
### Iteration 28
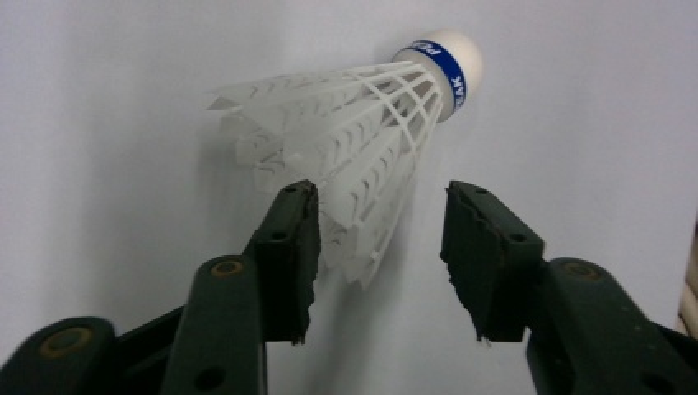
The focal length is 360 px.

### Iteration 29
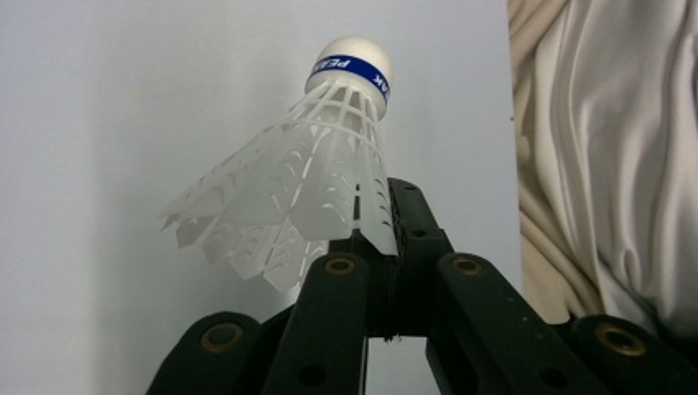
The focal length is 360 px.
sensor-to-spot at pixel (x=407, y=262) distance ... 8.2cm
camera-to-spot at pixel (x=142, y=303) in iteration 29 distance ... 20.2cm
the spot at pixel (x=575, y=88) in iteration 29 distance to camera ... 26.1cm
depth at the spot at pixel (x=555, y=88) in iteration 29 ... 27.1cm
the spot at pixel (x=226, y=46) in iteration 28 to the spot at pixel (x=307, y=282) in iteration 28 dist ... 8.8cm
